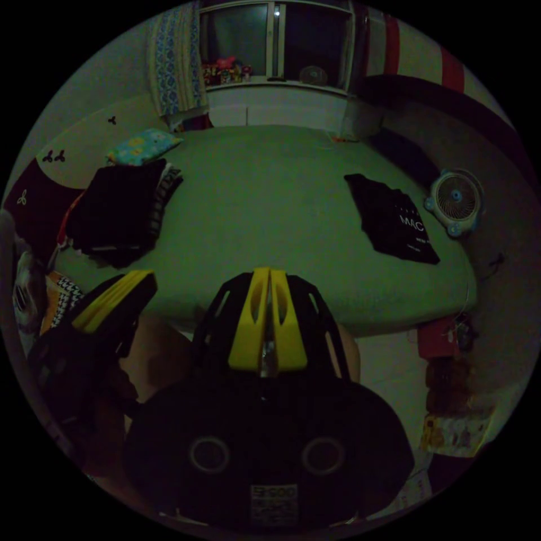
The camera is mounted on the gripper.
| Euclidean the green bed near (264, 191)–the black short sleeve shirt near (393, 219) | 65cm |
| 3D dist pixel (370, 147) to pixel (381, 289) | 201cm |
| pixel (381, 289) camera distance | 51cm |
